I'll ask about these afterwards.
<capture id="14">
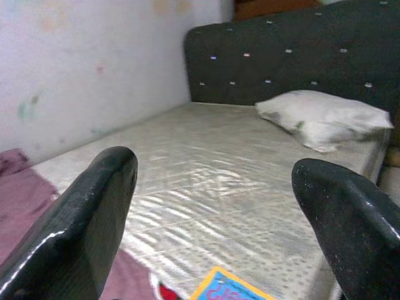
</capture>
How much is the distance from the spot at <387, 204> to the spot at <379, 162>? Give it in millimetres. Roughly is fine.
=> 1101 millimeters
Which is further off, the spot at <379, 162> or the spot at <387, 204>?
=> the spot at <379, 162>
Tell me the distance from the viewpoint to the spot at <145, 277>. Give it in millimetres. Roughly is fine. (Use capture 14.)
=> 573 millimeters
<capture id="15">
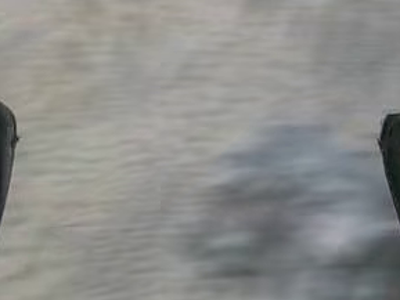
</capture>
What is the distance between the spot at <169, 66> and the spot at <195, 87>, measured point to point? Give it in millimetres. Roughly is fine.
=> 42 millimeters
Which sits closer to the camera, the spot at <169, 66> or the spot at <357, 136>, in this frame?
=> the spot at <357, 136>
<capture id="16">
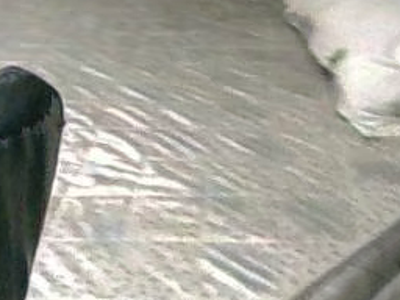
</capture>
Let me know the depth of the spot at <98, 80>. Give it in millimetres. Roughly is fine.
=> 1130 millimeters
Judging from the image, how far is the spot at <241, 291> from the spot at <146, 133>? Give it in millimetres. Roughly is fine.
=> 348 millimeters
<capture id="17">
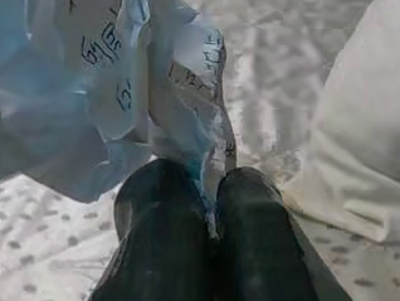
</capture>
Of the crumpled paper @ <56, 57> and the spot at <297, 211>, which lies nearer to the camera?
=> the crumpled paper @ <56, 57>
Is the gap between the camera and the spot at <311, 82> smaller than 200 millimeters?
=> no
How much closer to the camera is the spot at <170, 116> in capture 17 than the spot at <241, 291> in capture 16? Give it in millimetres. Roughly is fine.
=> 583 millimeters
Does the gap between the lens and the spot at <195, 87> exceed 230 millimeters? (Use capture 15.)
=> yes
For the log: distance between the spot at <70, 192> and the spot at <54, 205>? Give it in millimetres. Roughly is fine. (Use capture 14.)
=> 5 millimeters
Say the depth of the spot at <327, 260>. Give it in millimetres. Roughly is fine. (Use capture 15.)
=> 250 millimeters
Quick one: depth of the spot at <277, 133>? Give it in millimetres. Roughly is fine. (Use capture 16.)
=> 958 millimeters
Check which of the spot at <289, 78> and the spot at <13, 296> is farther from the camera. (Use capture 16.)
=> the spot at <289, 78>
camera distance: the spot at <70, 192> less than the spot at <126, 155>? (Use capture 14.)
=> yes
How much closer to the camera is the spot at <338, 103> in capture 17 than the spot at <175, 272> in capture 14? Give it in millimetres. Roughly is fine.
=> 281 millimeters
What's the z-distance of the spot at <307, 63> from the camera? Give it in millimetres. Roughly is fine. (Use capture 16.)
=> 1189 millimeters
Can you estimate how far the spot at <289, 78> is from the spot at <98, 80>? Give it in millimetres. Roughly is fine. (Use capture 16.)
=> 339 millimeters
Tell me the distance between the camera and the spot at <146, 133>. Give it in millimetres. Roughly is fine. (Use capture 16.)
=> 958 millimeters
